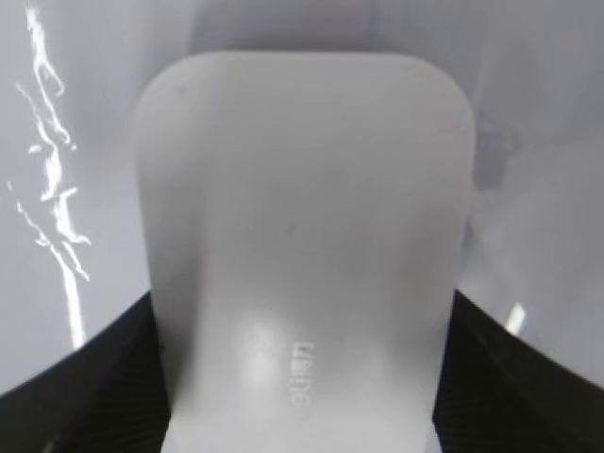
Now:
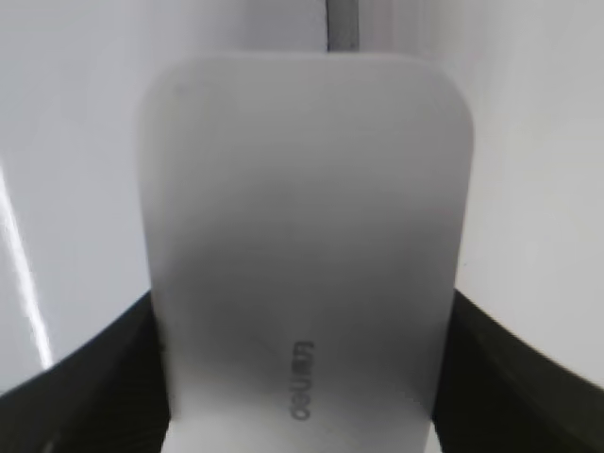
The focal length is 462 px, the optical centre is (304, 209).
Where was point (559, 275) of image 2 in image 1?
out of view
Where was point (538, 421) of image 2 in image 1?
on the gripper
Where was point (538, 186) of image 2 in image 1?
out of view
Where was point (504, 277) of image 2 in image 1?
out of view
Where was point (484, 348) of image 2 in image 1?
on the gripper
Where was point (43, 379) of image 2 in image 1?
on the gripper
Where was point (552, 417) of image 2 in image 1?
on the gripper
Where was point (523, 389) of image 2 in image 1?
on the gripper
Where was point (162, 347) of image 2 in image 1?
on the gripper
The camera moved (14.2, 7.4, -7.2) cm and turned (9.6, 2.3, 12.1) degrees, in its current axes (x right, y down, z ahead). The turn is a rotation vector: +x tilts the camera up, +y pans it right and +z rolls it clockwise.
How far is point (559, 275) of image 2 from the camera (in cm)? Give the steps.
Match in image 1: out of view, so can't triangulate
Estimated depth ≈ 25.1 cm
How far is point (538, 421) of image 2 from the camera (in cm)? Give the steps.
Match in image 1: it moves with the camera, so can't triangulate
Estimated depth ≈ 6.2 cm
